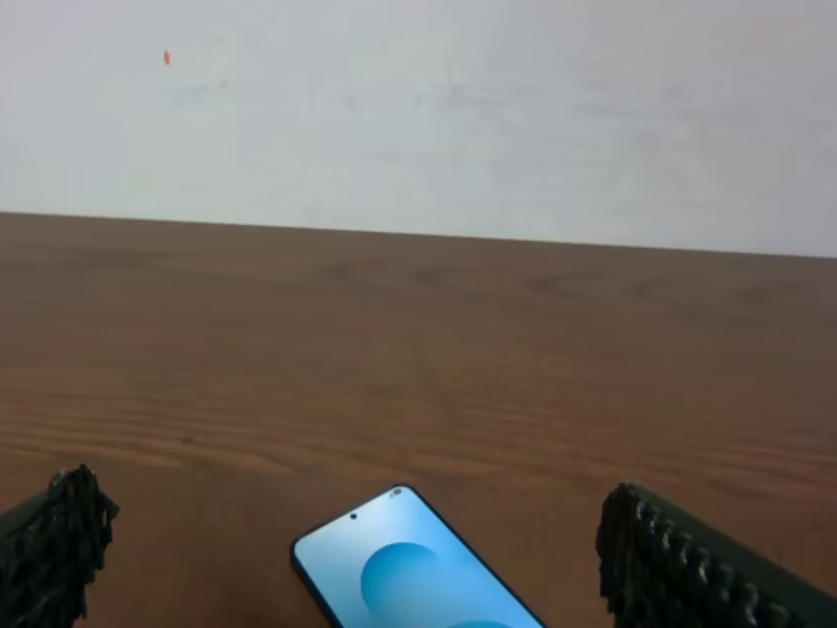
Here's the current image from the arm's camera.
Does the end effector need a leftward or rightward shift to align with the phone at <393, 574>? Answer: I'm going with right.
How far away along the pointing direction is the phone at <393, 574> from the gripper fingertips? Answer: Estimated 109mm.
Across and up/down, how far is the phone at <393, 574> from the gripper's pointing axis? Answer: It's 19mm right and 148mm down in the gripper's frame.
